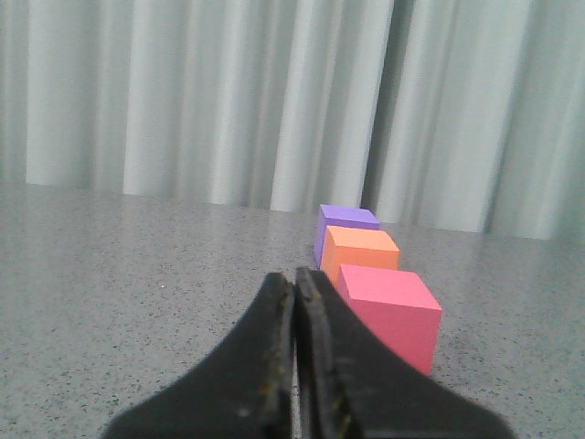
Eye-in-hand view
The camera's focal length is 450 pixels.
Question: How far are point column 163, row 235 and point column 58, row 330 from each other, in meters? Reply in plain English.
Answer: The real-world distance between point column 163, row 235 and point column 58, row 330 is approximately 0.227 m.

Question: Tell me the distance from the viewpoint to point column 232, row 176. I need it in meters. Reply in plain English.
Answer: Point column 232, row 176 lies at roughly 0.719 m from the camera.

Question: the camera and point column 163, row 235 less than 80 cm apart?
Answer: yes

